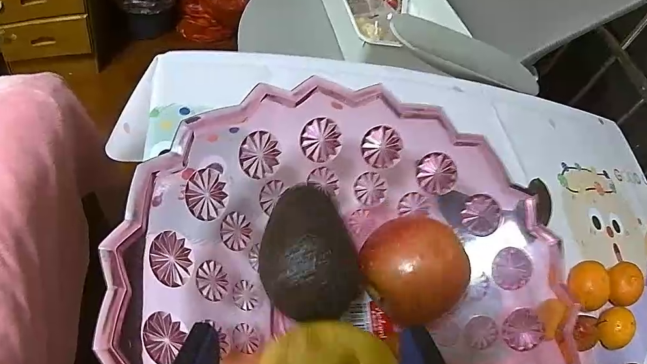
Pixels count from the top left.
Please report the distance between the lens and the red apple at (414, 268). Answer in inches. 8.3
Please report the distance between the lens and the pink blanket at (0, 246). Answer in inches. 13.7
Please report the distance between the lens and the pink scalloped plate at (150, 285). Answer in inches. 7.3
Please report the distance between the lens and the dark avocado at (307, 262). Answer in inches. 8.3
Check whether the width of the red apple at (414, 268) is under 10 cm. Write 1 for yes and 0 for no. 1
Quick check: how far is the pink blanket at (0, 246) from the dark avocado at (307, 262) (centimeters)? 36.0
